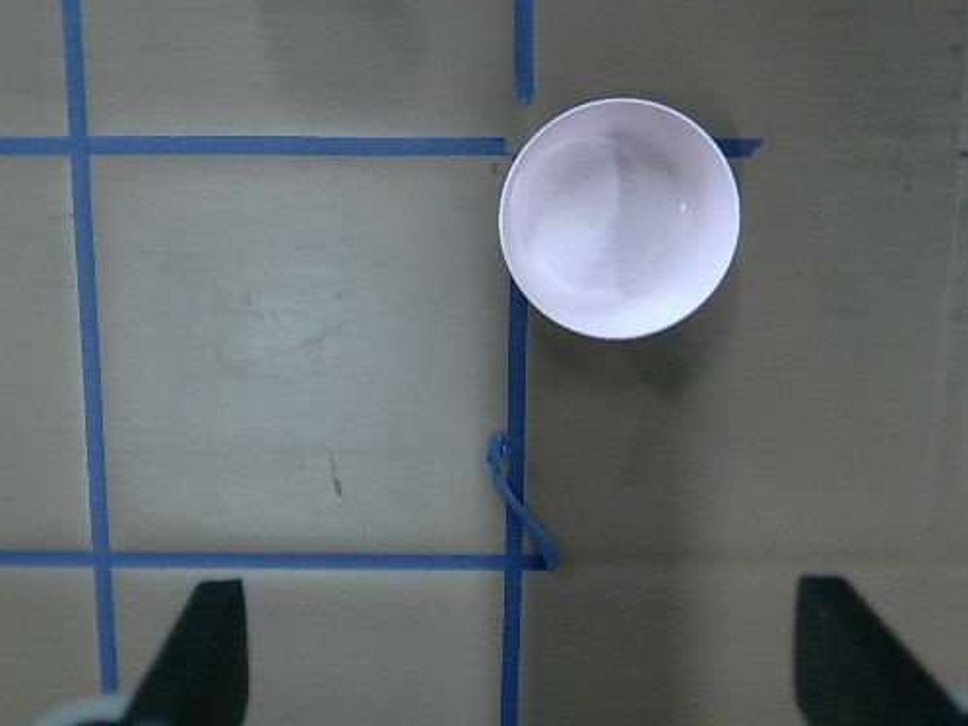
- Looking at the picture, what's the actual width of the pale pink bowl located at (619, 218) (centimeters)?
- 12.0 centimeters
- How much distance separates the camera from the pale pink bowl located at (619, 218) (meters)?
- 0.487 meters
